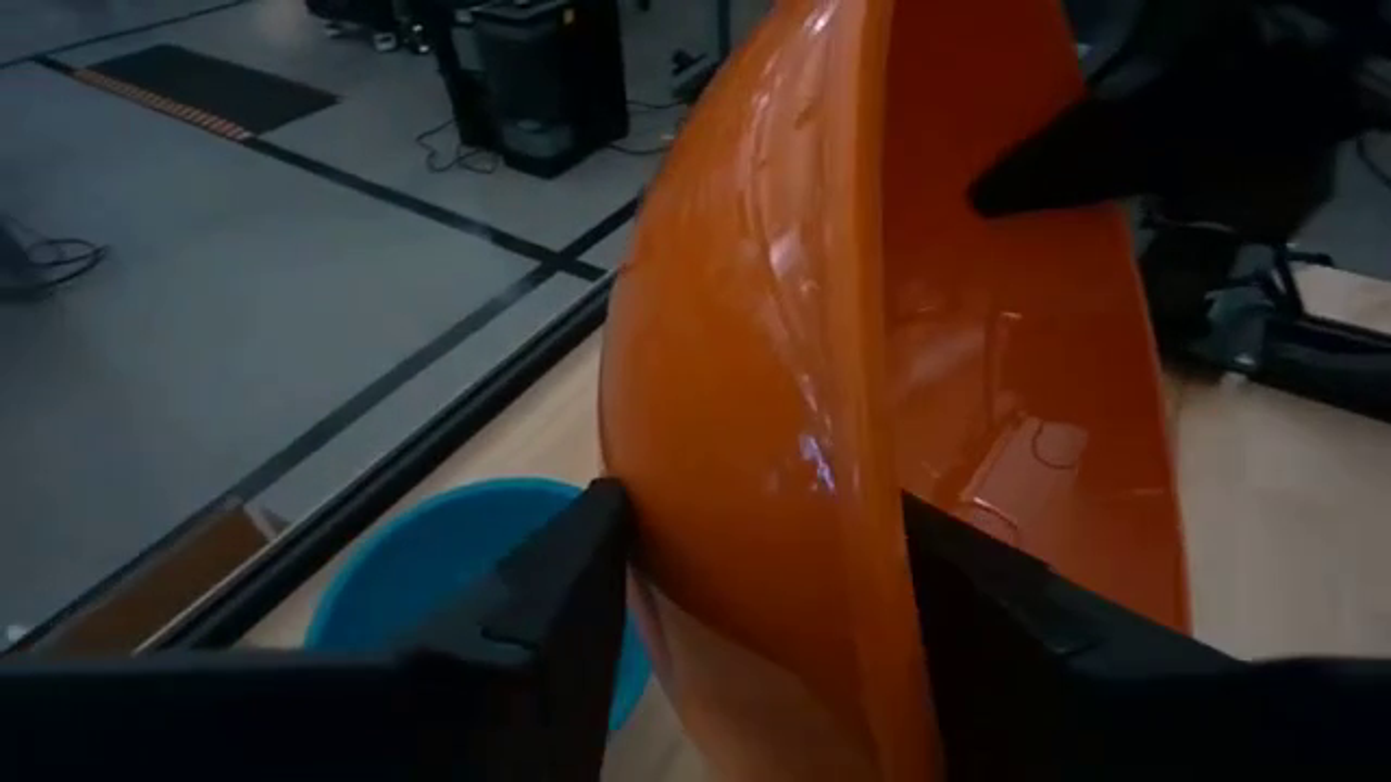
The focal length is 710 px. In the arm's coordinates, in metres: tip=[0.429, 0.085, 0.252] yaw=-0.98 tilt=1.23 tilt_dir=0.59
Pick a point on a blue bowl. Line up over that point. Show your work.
Blue bowl: pixel (442, 544)
Going straight down, the gripper lands at: (765, 520)
Offset right in the picture ≈ -0.138 m
Offset up in the picture ≈ 0.148 m (measured in the arm's xy plane; from this camera angle, the point appears below the landing spot)
Picture right, in the arm's axes = (cos(yaw), sin(yaw)) = (cos(-0.98), sin(-0.98)) = (0.557, -0.830)
Picture up, in the arm's axes = (-sin(yaw), cos(yaw)) = (0.830, 0.557)
Move = offset right × picture right + offset up × picture up = -0.138 × (0.557, -0.830) + 0.148 × (0.830, 0.557) = (0.046, 0.197) m
Goal = tip + move = (0.429, 0.085) + (0.046, 0.197) = (0.475, 0.282) m
Distance to move = √(0.046² + 0.197²) = 0.202 m
Already lined up (within 0.02 m)? 0.202 ≥ 0.02, so no
